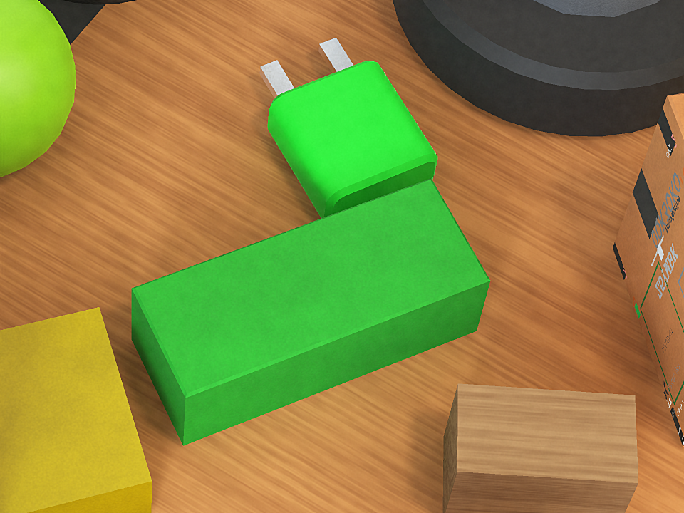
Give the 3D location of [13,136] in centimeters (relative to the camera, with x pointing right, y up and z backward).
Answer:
(-10.0, 3.7, -69.1)

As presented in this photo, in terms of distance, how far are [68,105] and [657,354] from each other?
20.0 cm

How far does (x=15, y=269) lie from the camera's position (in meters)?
0.711

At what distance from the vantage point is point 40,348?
0.670 meters

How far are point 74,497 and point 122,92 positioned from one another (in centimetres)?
16.0

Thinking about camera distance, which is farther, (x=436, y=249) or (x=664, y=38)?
(x=664, y=38)

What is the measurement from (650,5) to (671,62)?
0.023 meters

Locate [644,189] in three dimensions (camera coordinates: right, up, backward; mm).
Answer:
(93, 20, -692)

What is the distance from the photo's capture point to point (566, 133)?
749 millimetres

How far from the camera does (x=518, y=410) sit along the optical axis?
2.167 ft

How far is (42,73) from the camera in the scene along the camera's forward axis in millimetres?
691

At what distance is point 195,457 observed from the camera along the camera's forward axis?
68.3cm

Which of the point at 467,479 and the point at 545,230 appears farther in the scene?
the point at 545,230

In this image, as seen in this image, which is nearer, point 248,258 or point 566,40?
point 248,258

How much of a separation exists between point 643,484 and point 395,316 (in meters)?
0.093

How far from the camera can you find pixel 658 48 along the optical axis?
732 mm

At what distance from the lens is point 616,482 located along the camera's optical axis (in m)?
0.652

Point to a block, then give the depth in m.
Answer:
(307, 310), 0.674 m
